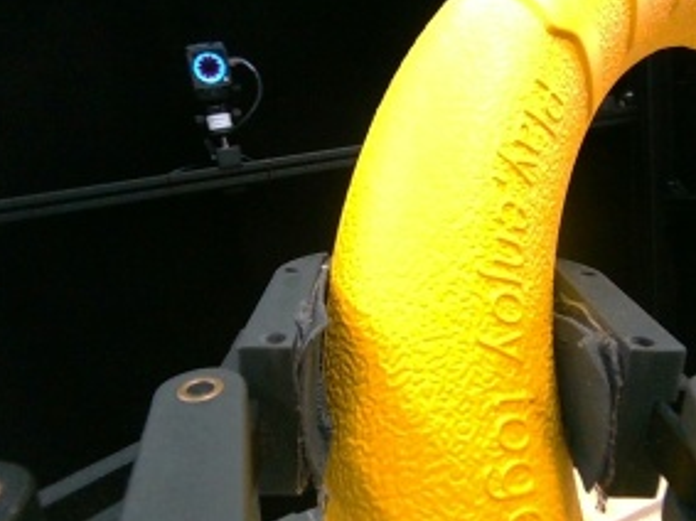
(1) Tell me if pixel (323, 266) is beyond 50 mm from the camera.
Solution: yes
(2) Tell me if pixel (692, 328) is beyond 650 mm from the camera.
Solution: yes
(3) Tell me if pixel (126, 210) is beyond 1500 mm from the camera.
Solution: no
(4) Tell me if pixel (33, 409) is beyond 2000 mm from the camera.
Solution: no
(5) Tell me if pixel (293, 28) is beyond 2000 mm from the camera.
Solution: no
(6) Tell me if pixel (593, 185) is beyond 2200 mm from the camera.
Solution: no
